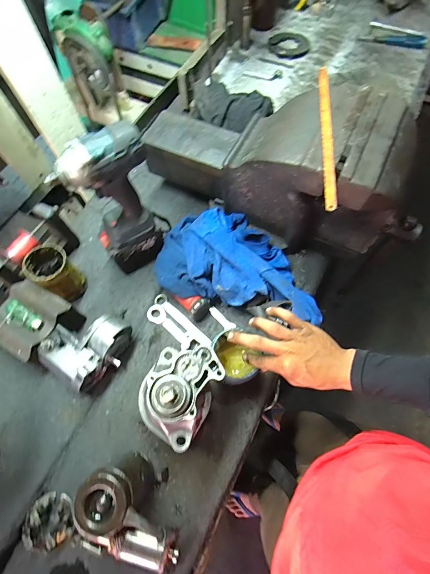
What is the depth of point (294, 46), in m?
0.888
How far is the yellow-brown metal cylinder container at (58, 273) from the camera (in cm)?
58.7
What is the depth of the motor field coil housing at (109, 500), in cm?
45.0
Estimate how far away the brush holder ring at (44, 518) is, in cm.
47.6
